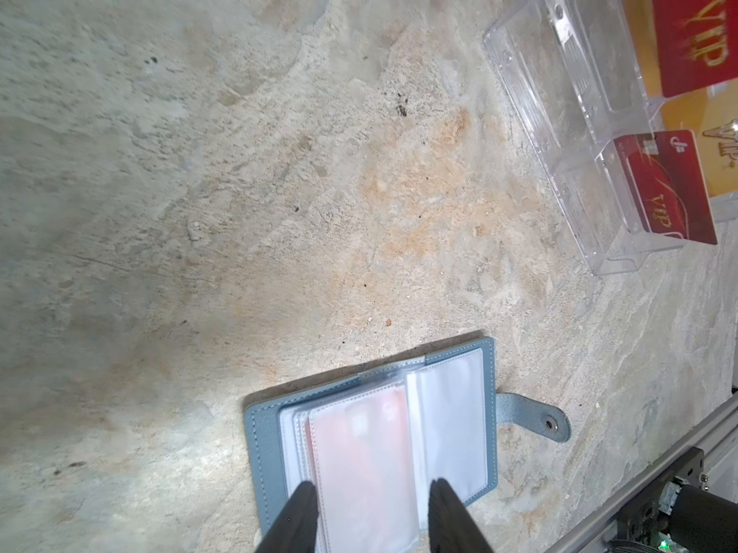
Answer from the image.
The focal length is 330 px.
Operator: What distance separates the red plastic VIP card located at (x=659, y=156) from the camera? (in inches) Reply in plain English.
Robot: In camera coordinates, the red plastic VIP card located at (x=659, y=156) has a depth of 8.7 in.
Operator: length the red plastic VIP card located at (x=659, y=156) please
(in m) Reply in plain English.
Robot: The object referred to as the red plastic VIP card located at (x=659, y=156) is roughly 0.078 m long.
